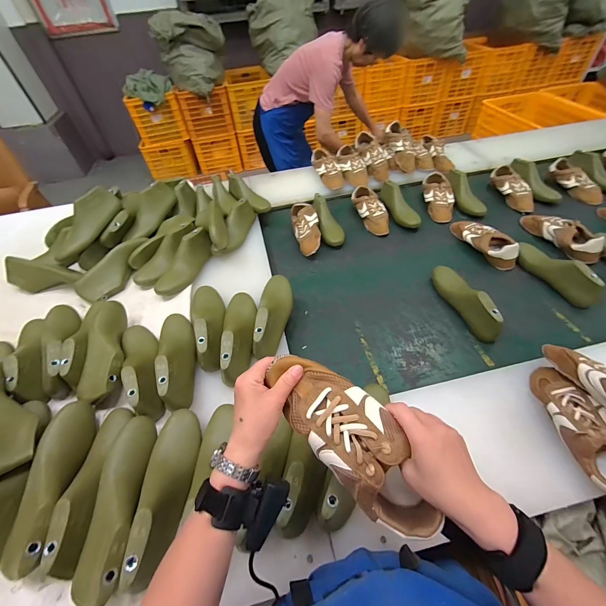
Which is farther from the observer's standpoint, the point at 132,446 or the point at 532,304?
the point at 532,304

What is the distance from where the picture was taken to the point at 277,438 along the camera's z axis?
0.522 m

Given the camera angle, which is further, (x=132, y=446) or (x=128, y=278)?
(x=128, y=278)

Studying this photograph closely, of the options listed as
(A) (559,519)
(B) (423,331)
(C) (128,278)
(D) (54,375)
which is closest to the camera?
(A) (559,519)

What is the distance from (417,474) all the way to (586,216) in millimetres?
1287

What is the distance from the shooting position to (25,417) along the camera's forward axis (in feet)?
1.744

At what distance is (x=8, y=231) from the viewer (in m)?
1.151

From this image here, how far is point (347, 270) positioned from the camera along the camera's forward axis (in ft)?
3.101

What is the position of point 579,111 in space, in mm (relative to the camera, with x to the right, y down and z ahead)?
(1634, -1130, 1725)

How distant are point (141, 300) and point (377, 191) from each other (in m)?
0.946

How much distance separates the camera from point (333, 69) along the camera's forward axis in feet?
4.264

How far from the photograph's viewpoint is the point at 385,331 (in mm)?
774

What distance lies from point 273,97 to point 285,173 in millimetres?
505

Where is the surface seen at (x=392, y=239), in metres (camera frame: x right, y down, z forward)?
(0.312, -0.222, 1.023)

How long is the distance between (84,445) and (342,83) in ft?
6.355

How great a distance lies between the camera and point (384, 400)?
575 mm

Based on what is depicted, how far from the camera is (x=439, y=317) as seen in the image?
2.571ft

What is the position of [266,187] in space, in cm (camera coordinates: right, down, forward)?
(-15.7, -50.1, 127.0)

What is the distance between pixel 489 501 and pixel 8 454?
0.695 m

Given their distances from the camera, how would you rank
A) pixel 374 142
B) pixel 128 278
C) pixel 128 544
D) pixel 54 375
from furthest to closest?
pixel 374 142 > pixel 128 278 > pixel 54 375 > pixel 128 544

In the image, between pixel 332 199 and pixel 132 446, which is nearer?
pixel 132 446

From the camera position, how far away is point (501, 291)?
0.854 metres

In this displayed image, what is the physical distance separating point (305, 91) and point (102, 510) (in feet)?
5.532
